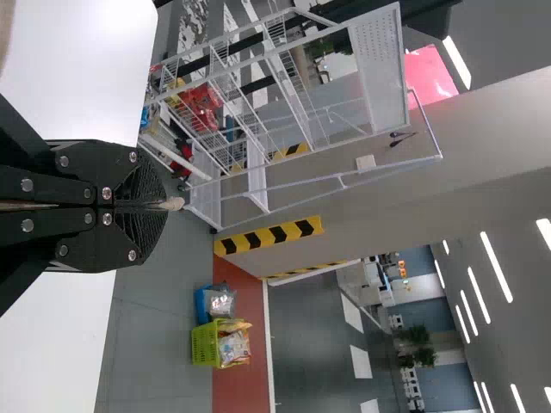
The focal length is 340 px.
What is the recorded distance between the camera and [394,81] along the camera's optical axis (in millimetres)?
1536

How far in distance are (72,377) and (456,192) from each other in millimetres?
2030

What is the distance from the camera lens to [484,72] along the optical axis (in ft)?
13.881

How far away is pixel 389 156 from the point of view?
2208 mm

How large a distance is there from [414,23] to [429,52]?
68.4cm

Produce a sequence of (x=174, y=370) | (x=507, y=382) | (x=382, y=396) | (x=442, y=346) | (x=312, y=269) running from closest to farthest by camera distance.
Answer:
(x=174, y=370)
(x=312, y=269)
(x=507, y=382)
(x=382, y=396)
(x=442, y=346)

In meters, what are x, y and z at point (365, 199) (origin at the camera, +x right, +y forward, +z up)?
(0.540, 2.135, 0.033)

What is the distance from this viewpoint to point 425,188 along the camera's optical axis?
79.09 inches

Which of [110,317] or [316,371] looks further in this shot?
[316,371]

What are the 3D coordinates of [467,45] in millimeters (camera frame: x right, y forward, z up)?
(2529, 4507, 2147)

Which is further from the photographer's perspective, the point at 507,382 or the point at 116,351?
the point at 507,382

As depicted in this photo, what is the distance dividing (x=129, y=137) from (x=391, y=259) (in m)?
11.477

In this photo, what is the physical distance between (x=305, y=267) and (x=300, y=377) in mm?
1318

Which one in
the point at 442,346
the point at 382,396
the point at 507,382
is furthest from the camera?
the point at 442,346

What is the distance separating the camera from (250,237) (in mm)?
2353

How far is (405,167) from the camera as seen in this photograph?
2080 millimetres

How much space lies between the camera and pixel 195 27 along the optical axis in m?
3.129

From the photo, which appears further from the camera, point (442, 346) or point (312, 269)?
point (442, 346)

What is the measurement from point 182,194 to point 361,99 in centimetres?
131.0

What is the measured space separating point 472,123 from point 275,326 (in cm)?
229.2

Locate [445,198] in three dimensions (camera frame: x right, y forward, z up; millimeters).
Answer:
(987, 2008, 37)

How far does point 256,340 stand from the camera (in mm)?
2681

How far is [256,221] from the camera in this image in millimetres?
2387
